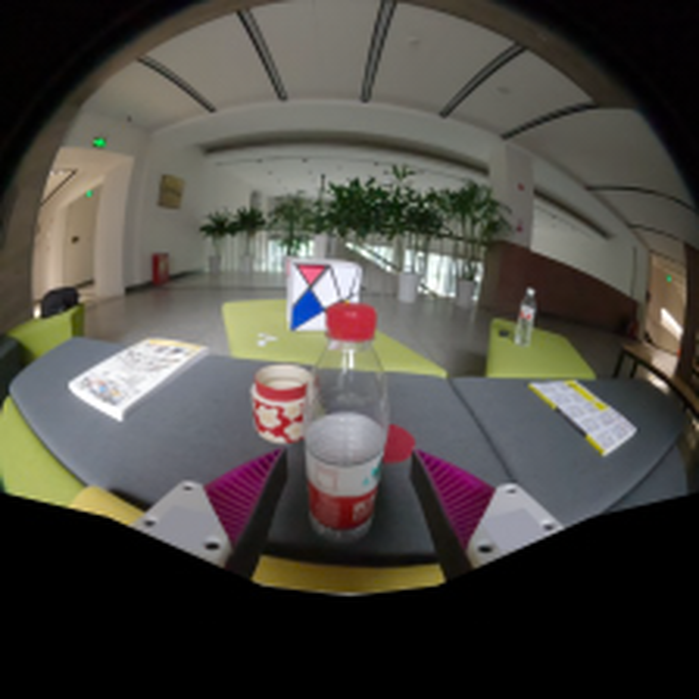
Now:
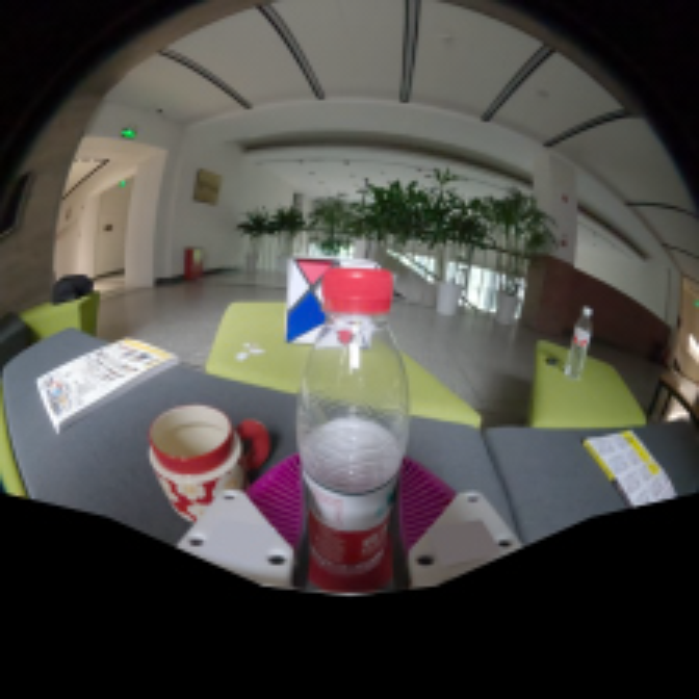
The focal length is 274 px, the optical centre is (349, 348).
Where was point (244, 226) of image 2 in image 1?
[207, 228]
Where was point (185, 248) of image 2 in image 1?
[152, 254]
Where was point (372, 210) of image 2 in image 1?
[332, 207]
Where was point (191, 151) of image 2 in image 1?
[156, 157]
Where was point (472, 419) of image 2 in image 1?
[440, 373]
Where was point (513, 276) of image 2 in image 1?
[470, 261]
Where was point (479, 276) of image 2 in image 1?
[436, 263]
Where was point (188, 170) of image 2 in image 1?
[153, 176]
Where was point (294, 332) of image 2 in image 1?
[298, 322]
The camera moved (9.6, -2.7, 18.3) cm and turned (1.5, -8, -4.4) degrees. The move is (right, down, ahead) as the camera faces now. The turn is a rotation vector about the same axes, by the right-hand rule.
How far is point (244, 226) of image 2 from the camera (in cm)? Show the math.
In image 1: (207, 228)
Lens distortion: too large to triangulate
Depth ~ 518.6 cm
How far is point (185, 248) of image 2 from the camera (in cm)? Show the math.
In image 1: (152, 254)
Lens distortion: too large to triangulate
Depth ~ 408.2 cm
